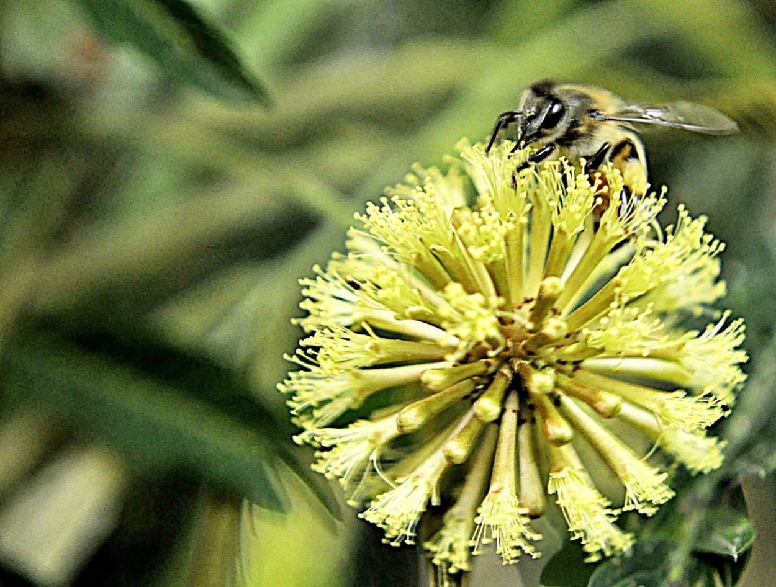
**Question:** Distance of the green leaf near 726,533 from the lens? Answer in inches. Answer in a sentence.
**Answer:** Relative to the camera, the green leaf near 726,533 sits at a depth of 3 in.

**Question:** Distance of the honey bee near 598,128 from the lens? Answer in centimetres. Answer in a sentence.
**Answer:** The range from the camera to the honey bee near 598,128 is 8 cm.

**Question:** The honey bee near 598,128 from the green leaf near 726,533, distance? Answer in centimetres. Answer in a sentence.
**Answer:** As the crow flies, the honey bee near 598,128 to the green leaf near 726,533 is 3 cm.

